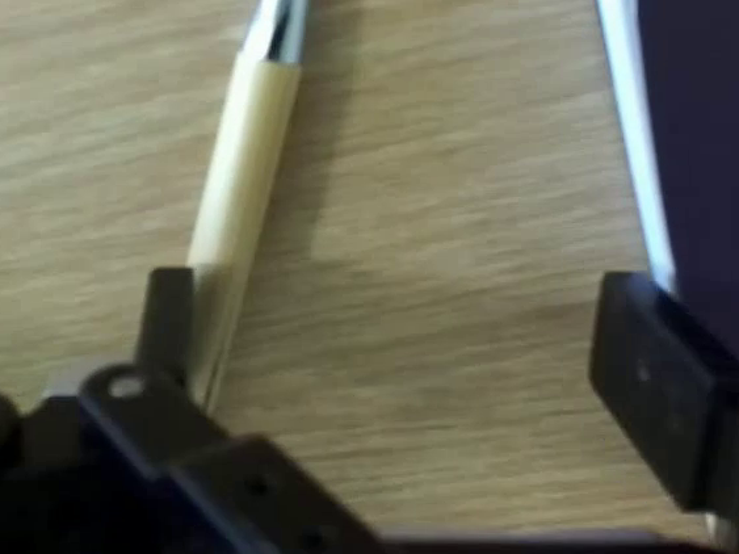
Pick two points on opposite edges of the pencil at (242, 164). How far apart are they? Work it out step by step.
True span ≈ 1.2 cm
Edge pixels: (210, 156), (277, 173)
Apparent span = sqrt((277 - 210)^2 + (173 - 156)^2) = 69 px
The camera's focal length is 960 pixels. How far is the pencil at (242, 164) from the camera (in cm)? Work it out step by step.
Depth = focal length * true span / apparent span = 960 * 1.2 / 69 = 16.7 cm
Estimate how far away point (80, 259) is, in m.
0.172
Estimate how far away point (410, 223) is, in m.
0.170
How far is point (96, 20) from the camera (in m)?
0.161
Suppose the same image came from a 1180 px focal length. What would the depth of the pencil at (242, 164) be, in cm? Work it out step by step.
Depth = focal length * true span / apparent span = 1180 * 1.2 / 69 = 20.5 cm
